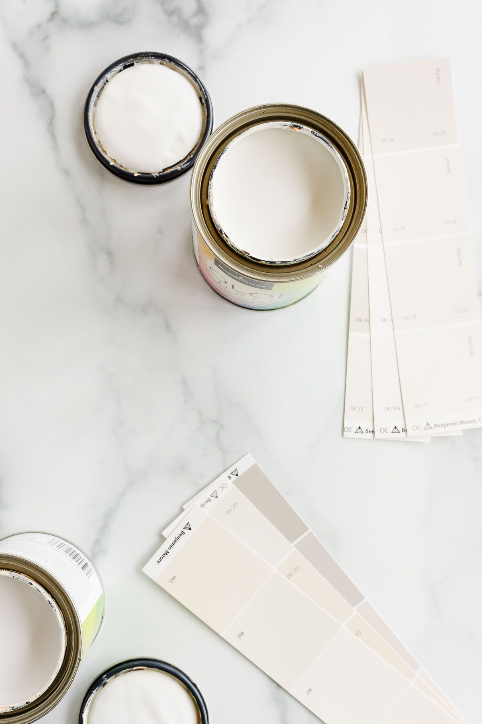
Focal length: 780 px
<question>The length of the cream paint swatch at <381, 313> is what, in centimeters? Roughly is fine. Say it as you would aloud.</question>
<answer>Twenty centimetres.</answer>
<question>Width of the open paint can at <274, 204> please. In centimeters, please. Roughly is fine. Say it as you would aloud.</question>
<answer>Eight centimetres.</answer>
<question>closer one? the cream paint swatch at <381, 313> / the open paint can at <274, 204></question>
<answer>The open paint can.</answer>
